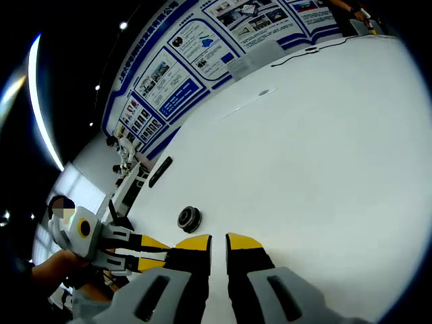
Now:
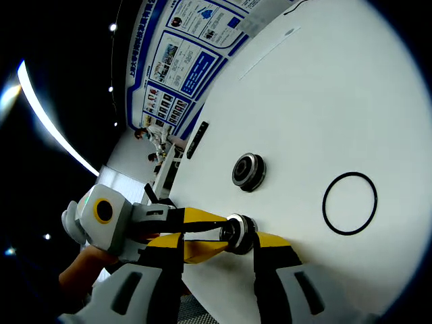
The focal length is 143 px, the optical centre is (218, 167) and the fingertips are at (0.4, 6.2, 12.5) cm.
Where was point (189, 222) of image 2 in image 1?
[144, 245]
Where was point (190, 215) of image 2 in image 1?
[146, 241]
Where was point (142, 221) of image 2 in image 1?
[109, 238]
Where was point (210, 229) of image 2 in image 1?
[158, 252]
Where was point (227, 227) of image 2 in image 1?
[169, 253]
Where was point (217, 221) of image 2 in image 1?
[163, 248]
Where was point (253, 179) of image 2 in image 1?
[190, 226]
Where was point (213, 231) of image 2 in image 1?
[160, 253]
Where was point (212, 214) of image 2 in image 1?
[160, 243]
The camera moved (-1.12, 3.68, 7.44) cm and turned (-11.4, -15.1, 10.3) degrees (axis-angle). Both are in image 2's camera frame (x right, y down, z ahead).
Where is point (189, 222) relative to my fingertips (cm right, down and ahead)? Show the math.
In image 1: (144, 245)
Lens distortion: too large to triangulate
Depth ≈ 13.7 cm
Right of the camera ≈ -3.0 cm
Down from the camera ≈ 5.7 cm
Offset = (right, down, depth) - fingertips = (-3.0, 5.7, 13.7) - (0.4, 6.2, 12.5) = (-3.4, -0.5, 1.2) cm
Between the fingers? maybe
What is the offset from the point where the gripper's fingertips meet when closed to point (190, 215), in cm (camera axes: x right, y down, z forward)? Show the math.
In image 1: (146, 241)
Lens distortion: too large to triangulate
Depth ≈ 14.4 cm
Right of the camera ≈ -3.0 cm
Down from the camera ≈ 5.2 cm
Offset = (right, down, depth) - fingertips = (-3.0, 5.2, 14.4) - (0.4, 6.2, 12.5) = (-3.4, -1.0, 1.9) cm
Between the fingers? no
